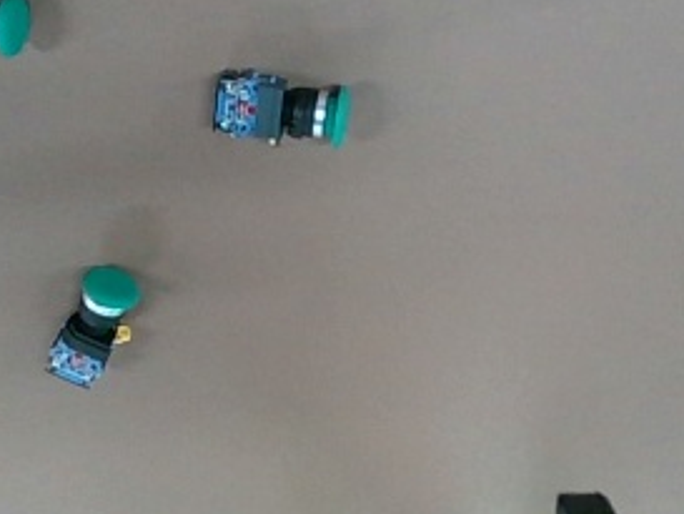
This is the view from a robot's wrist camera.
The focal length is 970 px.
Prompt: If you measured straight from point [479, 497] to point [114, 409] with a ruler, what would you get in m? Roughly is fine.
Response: 0.27 m

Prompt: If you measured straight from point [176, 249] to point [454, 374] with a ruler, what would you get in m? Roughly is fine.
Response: 0.21 m

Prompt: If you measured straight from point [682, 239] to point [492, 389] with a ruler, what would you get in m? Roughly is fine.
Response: 0.16 m

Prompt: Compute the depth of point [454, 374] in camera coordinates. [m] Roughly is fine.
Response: 0.68 m

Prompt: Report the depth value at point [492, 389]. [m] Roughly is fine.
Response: 0.68 m

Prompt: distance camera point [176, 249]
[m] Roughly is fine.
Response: 0.64 m

